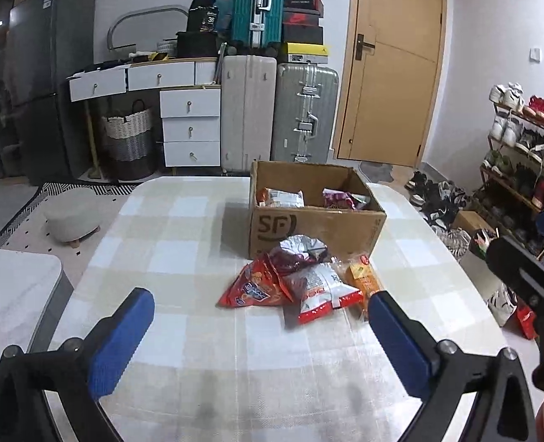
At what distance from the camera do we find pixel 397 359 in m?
0.081

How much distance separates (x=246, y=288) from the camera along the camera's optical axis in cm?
37.5

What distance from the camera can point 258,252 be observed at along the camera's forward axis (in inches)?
17.34

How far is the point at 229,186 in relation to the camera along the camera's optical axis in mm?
686

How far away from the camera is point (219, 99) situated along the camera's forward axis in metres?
1.564

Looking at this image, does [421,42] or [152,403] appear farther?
[421,42]

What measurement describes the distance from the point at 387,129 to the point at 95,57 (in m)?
3.106

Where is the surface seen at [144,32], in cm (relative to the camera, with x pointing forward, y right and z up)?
(156.3, -107.7, 162.0)

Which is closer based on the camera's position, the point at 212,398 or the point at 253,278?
the point at 212,398

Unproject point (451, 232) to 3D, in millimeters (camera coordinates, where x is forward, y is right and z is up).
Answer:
(1485, 1256, -85)

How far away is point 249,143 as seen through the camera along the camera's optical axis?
5.778 feet

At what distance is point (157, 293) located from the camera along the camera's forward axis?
372mm

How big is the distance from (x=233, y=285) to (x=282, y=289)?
0.246 feet

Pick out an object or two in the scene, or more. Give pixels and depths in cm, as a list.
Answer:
- red packet (253,288): 37.6 cm
- whole checked table (193,355): 30.6 cm
- silver-purple bag (302,249): 39.3 cm
- orange packet (364,278): 39.2 cm
- cardboard box (316,215): 40.7 cm
- red-and-white bag (320,288): 35.5 cm

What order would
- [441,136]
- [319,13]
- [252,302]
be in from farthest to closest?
1. [441,136]
2. [319,13]
3. [252,302]

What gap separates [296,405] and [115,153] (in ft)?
6.768

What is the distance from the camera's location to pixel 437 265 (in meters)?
0.484

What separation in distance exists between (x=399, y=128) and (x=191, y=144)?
2.260 metres
